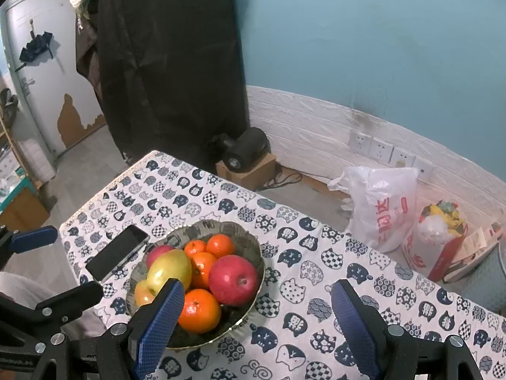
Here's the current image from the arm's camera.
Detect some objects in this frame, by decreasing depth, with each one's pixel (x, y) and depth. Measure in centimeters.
1. cardboard box: [264, 170]; 106.1 cm
2. black cylindrical speaker: [240, 155]; 94.0 cm
3. white plastic bag: [383, 201]; 68.3 cm
4. black smartphone: [118, 251]; 44.7 cm
5. glass fruit bowl: [247, 246]; 41.2 cm
6. orange fruit: [194, 246]; 40.3 cm
7. orange fruit: [220, 245]; 38.7 cm
8. red apple: [157, 251]; 37.2 cm
9. orange fruit: [202, 262]; 35.4 cm
10. orange fruit: [143, 296]; 31.2 cm
11. red apple: [233, 280]; 30.3 cm
12. orange fruit: [201, 312]; 29.7 cm

